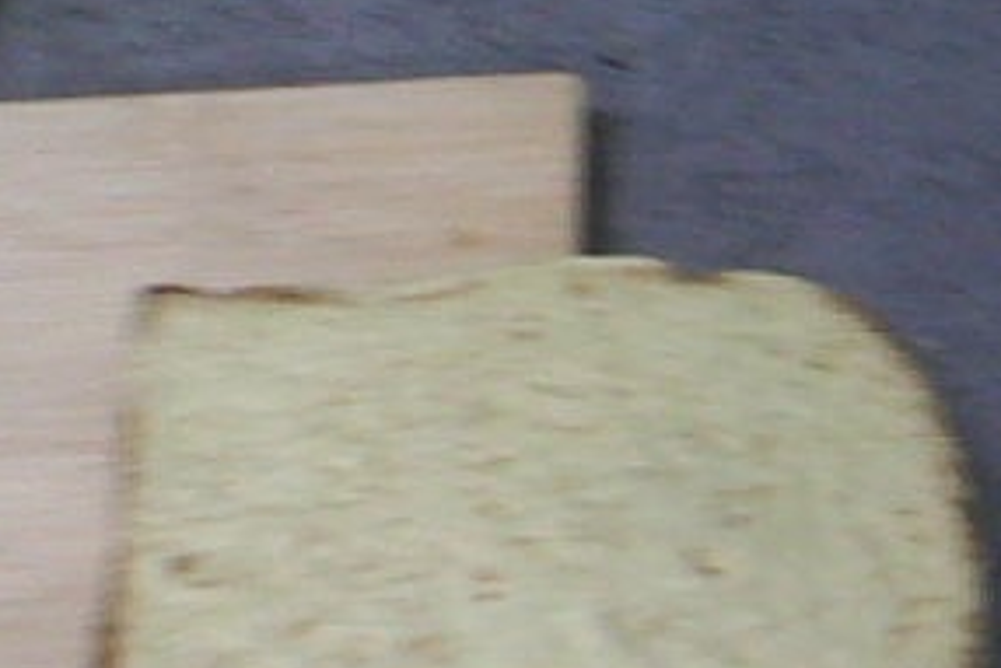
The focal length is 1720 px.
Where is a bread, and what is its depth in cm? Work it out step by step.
Location: (547, 585)
Opposite edges: (107, 630), (979, 561)
Span in the image = sqrt((979 - 107)^2 + (630 - 561)^2) = 875 px
Physical span: about 14.2 cm
Depth = focal length * physical span / span in the image = 1720 * 14.2 / 875 = 27.9 cm
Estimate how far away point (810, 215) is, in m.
0.354
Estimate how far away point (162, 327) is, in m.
0.310
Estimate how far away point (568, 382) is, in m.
0.299
